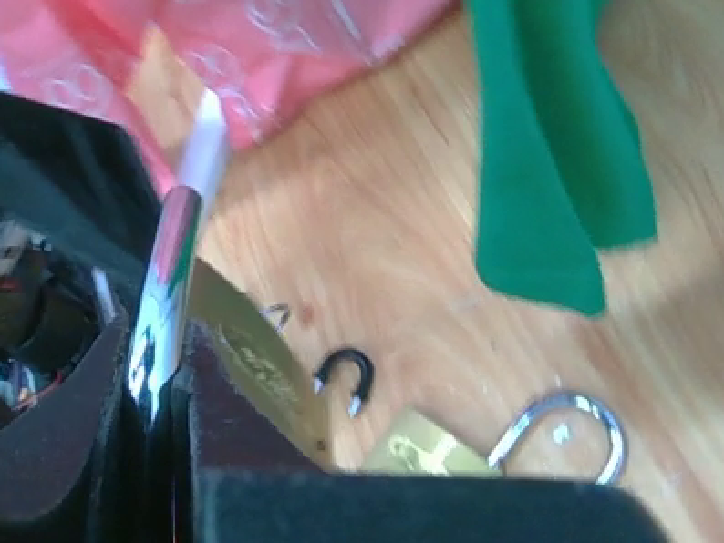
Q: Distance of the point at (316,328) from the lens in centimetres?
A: Around 53.3 centimetres
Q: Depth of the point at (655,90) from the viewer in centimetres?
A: Around 52.0 centimetres
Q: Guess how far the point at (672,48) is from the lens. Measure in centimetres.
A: Around 52.6 centimetres
